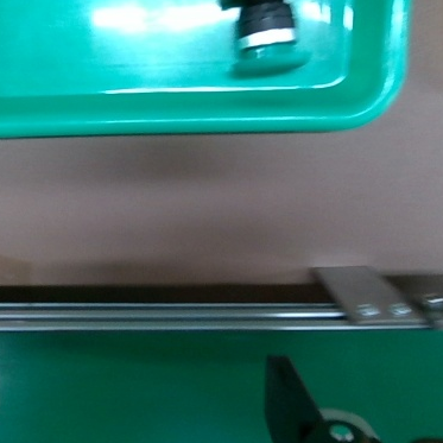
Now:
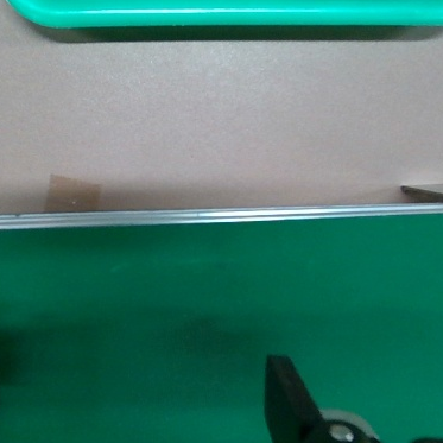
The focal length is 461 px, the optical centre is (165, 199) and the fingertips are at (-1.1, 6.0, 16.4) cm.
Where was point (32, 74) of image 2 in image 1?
out of view
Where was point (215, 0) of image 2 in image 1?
[120, 107]
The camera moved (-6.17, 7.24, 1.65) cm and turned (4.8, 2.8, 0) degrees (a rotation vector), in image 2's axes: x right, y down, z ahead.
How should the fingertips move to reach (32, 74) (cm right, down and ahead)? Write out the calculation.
In image 1: out of view, so can't triangulate
Depth by eye ≈ 25.2 cm
Right of the camera = (x - centre x) * depth / focal length = (32 - 165) * 25.2 / 461 = -7.3 cm
Down from the camera = (y - centre y) * depth / focal length = (74 - 199) * 25.2 / 461 = -6.8 cm
Offset = (right, down, depth) - fingertips = (-7.3, -6.8, 25.2) - (-1.1, 6.0, 16.4) = (-6.2, -12.8, 8.8) cm
Between the fingers? no
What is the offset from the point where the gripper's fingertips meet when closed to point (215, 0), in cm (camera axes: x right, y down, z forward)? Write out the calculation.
In image 1: (120, 107)
Lens distortion: small
Corrected for the turn = (120, 107) rotated by (-4.8, -2.8, 0) degrees = (98, 146)
Shift in y = 146 - 0 = 146 px
Pixels from centre = 146 - 199 = -53 px
Depth = (focal length * move down - pixels from centre * move ahead) / shift = (461 * 7.24 - (-53) * 1.65) / 146 = (3337.64 - (-87.45)) / 146 = 3425.09 / 146 = 23.5 cm
Right of the camera = (x - centre x) * depth / focal length = (215 - 165) * 23.5 / 461 = 2.5 cm
Down from the camera = (y - centre y) * depth / focal length = (0 - 199) * 23.5 / 461 = -10.1 cm
Offset = (right, down, depth) - fingertips = (2.5, -10.1, 23.5) - (-1.1, 6.0, 16.4) = (3.6, -16.1, 7.1) cm
Between the fingers? no
